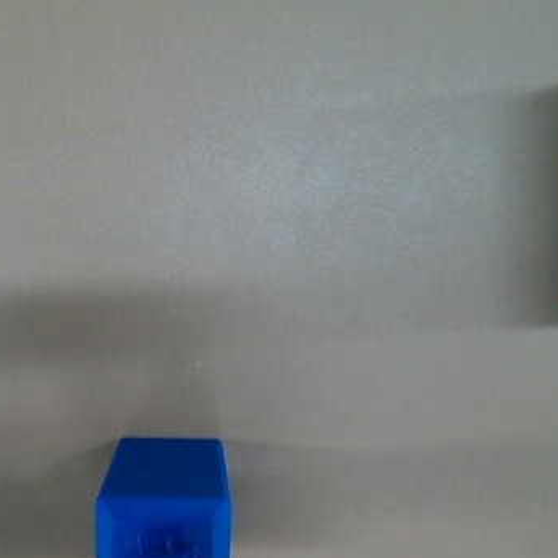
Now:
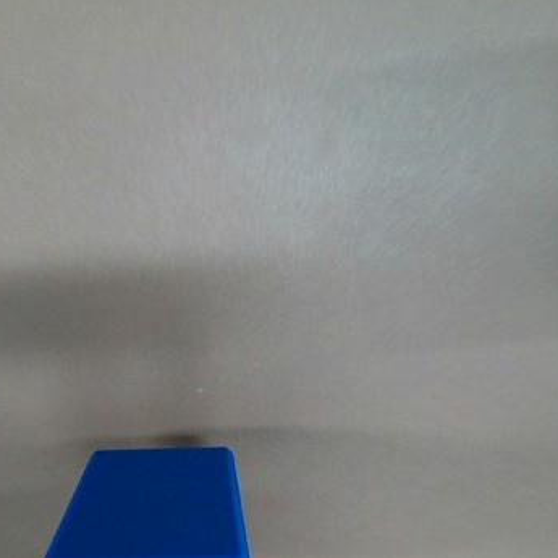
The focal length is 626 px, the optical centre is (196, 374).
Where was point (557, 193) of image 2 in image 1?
[490, 211]
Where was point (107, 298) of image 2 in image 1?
[124, 285]
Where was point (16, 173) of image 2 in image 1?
[53, 180]
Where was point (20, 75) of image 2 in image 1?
[60, 100]
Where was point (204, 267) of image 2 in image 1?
[205, 262]
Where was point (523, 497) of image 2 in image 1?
[462, 461]
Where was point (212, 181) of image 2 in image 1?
[213, 192]
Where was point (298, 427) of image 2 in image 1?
[278, 397]
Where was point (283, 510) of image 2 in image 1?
[264, 467]
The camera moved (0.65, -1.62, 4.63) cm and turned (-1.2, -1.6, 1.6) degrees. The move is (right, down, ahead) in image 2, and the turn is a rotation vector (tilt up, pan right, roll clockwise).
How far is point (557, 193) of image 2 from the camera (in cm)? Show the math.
Same point in image 1: (490, 211)
Lens distortion: small
Corrected for the turn = (490, 211) rotated by (1.2, 1.6, -1.6) degrees = (508, 186)
Shift in x = 508 - 557 = -49 px
Pixels from centre = 508 - 196 = 312 px
Depth = (focal length · move right - pixels from centre · move ahead) / shift = (626 · 0.65 - 312 · 4.63) / (-49) = (406.9 - 1444.56) / (-49) = -1037.66 / (-49) = 21.2 cm
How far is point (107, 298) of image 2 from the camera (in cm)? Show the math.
Same point in image 1: (124, 285)
Lens distortion: small
Corrected for the turn = (124, 285) rotated by (1.2, 1.6, -1.6) degrees = (139, 274)
Shift in x = 139 - 107 = 32 px
Pixels from centre = 139 - 196 = -57 px
Depth = (focal length · move right - pixels from centre · move ahead) / shift = (626 · 0.65 - (-57) · 4.63) / 32 = (406.9 - (-263.91)) / 32 = 670.81 / 32 = 21.0 cm
